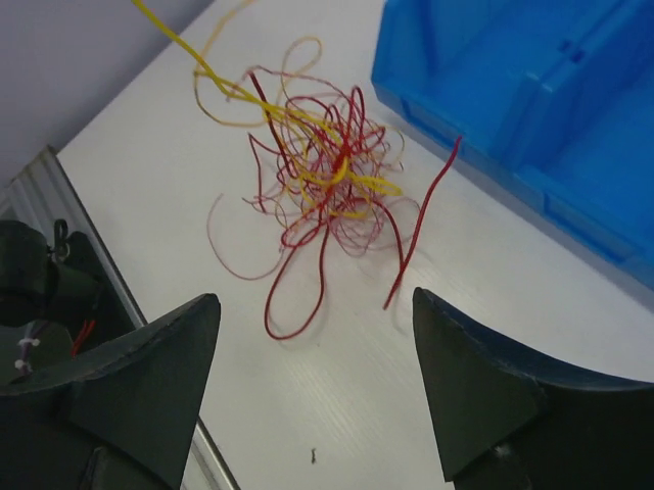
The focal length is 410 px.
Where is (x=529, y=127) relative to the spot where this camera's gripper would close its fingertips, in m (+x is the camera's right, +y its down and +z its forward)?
(0.148, -0.105, 0.135)

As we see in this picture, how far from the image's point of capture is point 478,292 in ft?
1.117

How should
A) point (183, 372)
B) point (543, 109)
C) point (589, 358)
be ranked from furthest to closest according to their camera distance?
point (589, 358)
point (543, 109)
point (183, 372)

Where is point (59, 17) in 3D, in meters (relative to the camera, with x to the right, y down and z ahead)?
(-0.351, -0.300, 0.520)

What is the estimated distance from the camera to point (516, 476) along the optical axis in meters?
0.071

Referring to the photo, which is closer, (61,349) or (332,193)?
(332,193)

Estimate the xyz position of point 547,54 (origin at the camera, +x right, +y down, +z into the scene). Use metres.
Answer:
(0.147, -0.130, 0.269)

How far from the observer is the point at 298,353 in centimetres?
37.6

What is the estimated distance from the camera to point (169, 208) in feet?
1.613

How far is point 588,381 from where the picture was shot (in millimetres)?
66

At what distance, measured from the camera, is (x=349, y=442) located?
0.336m

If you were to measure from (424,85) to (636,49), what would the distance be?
17.6 centimetres

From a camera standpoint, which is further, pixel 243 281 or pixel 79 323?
pixel 79 323

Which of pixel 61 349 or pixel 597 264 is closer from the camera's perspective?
pixel 597 264

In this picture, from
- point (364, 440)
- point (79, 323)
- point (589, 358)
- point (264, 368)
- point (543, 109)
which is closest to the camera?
point (543, 109)

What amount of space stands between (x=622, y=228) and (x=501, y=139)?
10.3 cm

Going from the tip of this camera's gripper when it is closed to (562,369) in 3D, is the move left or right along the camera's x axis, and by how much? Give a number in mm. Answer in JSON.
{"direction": "right", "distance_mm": 50}

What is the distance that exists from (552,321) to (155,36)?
64.6cm

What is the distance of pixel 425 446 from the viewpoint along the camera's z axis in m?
0.316

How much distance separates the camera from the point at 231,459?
0.365 meters

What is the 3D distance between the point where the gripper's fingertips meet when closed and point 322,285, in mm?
240

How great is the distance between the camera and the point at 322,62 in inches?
19.03

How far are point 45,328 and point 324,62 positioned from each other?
0.473m

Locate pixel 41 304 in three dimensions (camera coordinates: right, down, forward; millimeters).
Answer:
(-287, 57, 398)

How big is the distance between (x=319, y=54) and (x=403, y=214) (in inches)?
9.59

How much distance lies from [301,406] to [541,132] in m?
0.295

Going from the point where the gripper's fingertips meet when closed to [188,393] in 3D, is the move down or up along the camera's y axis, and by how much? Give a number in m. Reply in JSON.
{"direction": "down", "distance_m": 0.023}
